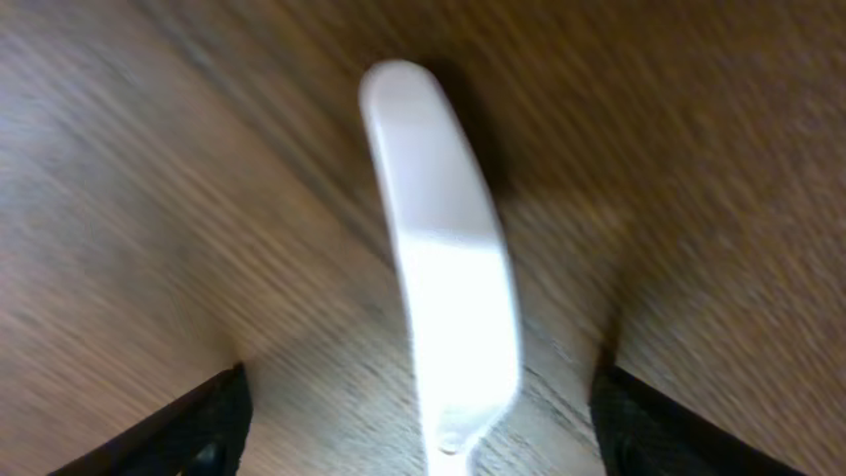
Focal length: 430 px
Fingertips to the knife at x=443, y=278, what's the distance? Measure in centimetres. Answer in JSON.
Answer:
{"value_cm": 2.9}
